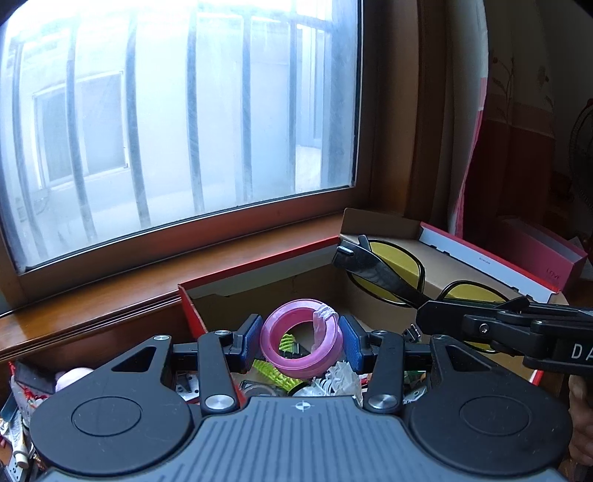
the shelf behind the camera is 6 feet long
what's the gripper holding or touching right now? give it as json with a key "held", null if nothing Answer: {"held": "pink ring-shaped roll"}
What distance is the point at (431, 278) from the camera at in centimetres? Answer: 31.5 cm
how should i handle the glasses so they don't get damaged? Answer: by the frame, without touching the lenses
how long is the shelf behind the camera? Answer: the shelf behind the camera is 6 feet long.
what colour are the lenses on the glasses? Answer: yellow
